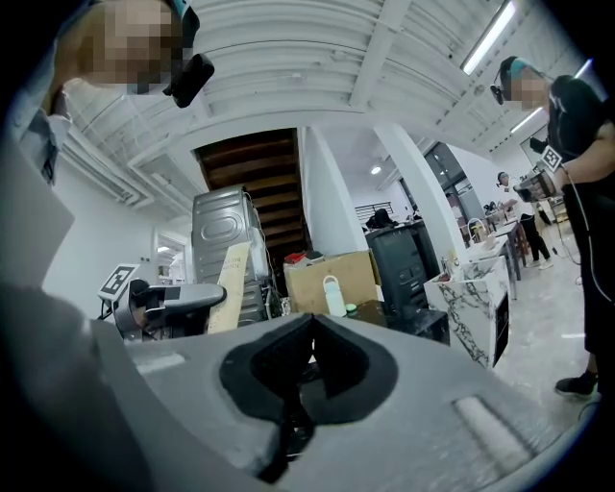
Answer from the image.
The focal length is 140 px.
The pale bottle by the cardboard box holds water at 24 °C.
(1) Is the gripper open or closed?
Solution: Closed, or nearly so.
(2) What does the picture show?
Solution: A wide-angle gripper view of a white-ceilinged workspace with several people, a cardboard box and other equipment.
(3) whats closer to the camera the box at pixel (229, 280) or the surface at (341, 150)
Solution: The box at pixel (229, 280)
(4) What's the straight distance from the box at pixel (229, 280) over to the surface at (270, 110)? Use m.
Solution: 1.75 m
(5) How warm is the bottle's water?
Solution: 24 °C
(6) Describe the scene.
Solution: A fisheye view from a gripper shows a bright indoor workspace with a white beamed ceiling and a shiny floor. A cardboard box, a pale bottle, a large grey case and a marble-patterned counter are ahead. People wearing headgear stand at the upper left and on the right, with another person further back near tables.
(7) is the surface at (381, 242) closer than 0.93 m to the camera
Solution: No
